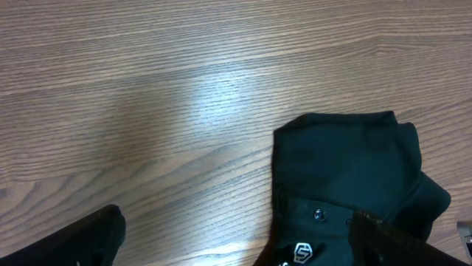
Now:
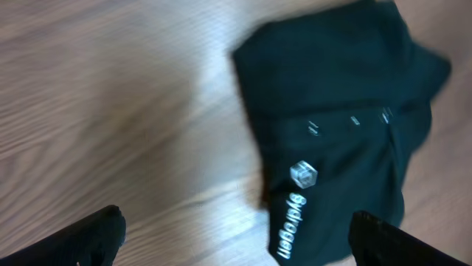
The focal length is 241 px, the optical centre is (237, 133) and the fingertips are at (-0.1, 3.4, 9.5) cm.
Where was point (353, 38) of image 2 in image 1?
[376, 144]
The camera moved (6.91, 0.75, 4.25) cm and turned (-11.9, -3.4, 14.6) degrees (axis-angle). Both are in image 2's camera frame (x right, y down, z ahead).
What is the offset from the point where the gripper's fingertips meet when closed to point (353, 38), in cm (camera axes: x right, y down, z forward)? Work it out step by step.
In image 1: (376, 144)
Lens distortion: small
Without the rotation = (376, 144) rotated by (11.9, 3.4, -14.6) degrees = (392, 54)
Disparity in x = 392 - 353 = 39 px
Pixels from centre = 392 - 237 = 155 px
Depth = (focal length * move right - pixels from centre * move ahead) / disparity = (241 * 6.91 - 155 * 4.25) / 39 = (1665.31 - 658.75) / 39 = 1006.56 / 39 = 25.8 cm
Right of the camera ~ 12.7 cm
Down from the camera ~ -10.3 cm
From the fingertips = (right, down, depth) - fingertips = (12.7, -10.3, 25.8) - (-0.1, 3.4, 9.5) = (12.8, -13.7, 16.3) cm
Is that point where the fingertips would close? no
